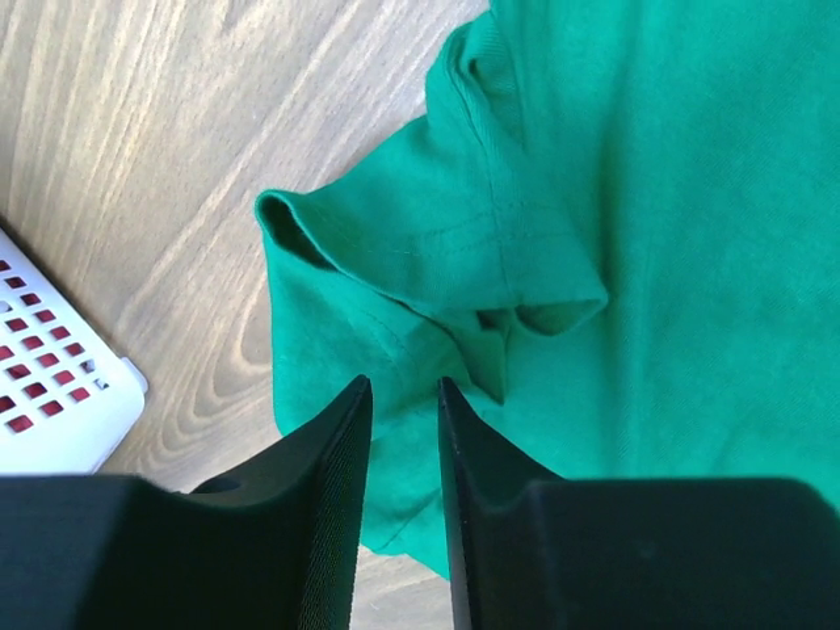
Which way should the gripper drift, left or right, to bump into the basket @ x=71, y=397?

left

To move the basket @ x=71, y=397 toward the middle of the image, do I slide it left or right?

right

